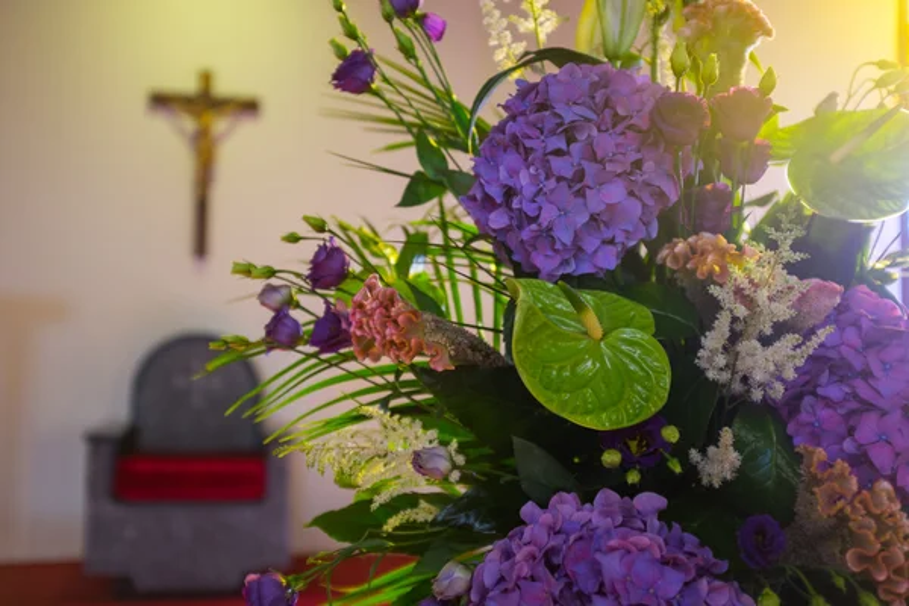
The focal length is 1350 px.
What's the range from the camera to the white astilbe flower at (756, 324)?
39.9 inches.
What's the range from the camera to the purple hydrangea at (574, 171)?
43.3 inches.
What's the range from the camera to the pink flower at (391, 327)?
41.3 inches.
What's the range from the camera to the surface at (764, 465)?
41.0 inches.
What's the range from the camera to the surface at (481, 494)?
45.5 inches.
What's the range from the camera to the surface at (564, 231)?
43.1 inches.
